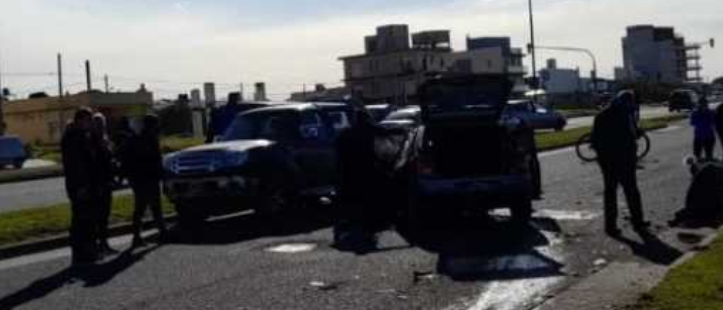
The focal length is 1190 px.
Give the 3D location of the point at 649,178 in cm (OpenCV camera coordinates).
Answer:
(532, 43, 2194)

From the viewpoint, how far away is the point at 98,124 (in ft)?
45.6

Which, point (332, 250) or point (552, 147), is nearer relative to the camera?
point (332, 250)

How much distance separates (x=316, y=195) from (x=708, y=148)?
26.4ft

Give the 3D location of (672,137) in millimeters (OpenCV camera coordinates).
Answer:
(10440, -602, 39815)

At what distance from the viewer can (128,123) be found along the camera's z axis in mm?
17704

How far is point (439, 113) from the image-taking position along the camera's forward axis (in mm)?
15232

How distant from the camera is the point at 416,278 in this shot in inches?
431

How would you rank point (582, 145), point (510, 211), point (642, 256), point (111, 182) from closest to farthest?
point (642, 256) < point (111, 182) < point (510, 211) < point (582, 145)

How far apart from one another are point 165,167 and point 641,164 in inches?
502

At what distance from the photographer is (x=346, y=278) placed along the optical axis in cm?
1110

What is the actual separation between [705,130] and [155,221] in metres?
10.7

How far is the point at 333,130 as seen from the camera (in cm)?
1871

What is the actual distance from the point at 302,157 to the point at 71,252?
4618 mm

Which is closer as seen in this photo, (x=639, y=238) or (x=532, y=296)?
(x=532, y=296)

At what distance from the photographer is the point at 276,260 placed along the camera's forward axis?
41.1 feet

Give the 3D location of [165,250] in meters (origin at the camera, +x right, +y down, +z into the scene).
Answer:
(-2.30, 1.13, 14.03)

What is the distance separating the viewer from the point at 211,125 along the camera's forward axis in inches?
908

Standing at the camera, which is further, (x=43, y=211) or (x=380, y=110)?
(x=380, y=110)

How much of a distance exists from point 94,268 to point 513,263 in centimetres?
447

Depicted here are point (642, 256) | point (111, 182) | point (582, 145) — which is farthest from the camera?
point (582, 145)

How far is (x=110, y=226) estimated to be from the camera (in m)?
16.6

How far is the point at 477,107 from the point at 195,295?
6.13 meters
